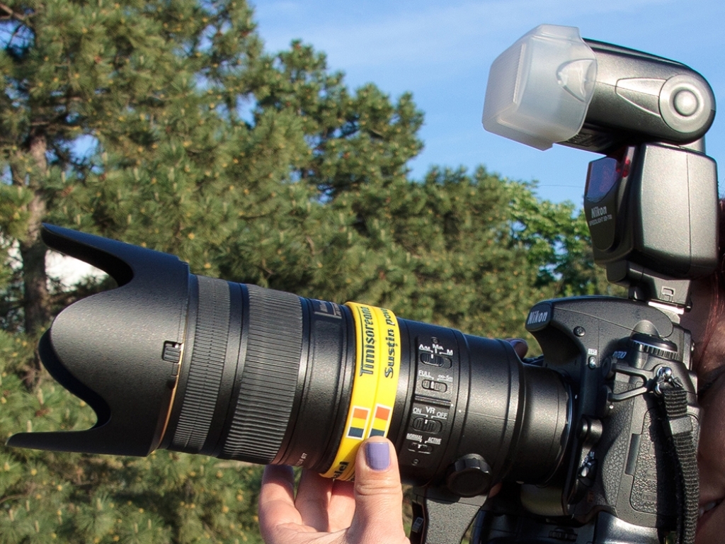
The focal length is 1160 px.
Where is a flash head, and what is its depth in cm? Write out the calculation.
Pixel: (592, 94)
Edge pixels: (487, 86), (714, 108)
Apparent size = √((714 − 487)² + (108 − 86)²) = 228 px
Physical size ≈ 11.7 cm
Depth = focal length × physical size ÷ apparent size = 1160 × 11.7 ÷ 228 = 59.5 cm
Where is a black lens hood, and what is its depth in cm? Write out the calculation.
Pixel: (116, 346)
Edge pixels: (103, 451), (129, 244)
Apparent size = √((129 − 103)² + (451 − 244)²) = 209 px
Physical size ≈ 9.7 cm
Depth = focal length × physical size ÷ apparent size = 1160 × 9.7 ÷ 209 = 53.8 cm
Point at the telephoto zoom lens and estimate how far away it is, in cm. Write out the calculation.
Pixel: (292, 378)
Edge pixels: (48, 334), (570, 426)
Apparent size = √((570 − 48)² + (426 − 334)²) = 530 px
Physical size ≈ 26.2 cm
Depth = focal length × physical size ÷ apparent size = 1160 × 26.2 ÷ 530 = 57.3 cm
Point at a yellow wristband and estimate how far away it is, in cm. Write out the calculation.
Pixel: (369, 384)
Edge pixels: (350, 478), (384, 309)
Apparent size = √((384 − 350)² + (478 − 309)²) = 172 px
Physical size ≈ 8.6 cm
Depth = focal length × physical size ÷ apparent size = 1160 × 8.6 ÷ 172 = 58.0 cm
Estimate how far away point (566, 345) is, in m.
0.620
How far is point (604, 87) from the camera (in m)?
0.596
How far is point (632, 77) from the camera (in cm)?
59.8
